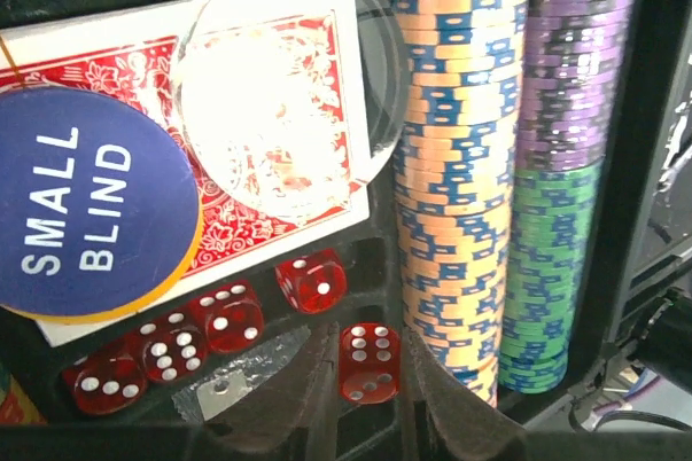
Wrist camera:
What's the red die seen at <312, 281>'s width?
[A] 0.8 inches
[B] 1.2 inches
A
Measure the straight-line distance from the round blue plastic disc seen at <59, 200> to the red die seen at <312, 281>.
[A] 2.9 inches
[B] 1.7 inches
[C] 1.0 inches
[D] 4.9 inches
A
Work out whether the red die seen at <312, 281> or the round blue plastic disc is the more distant one.
[A] the round blue plastic disc
[B] the red die
B
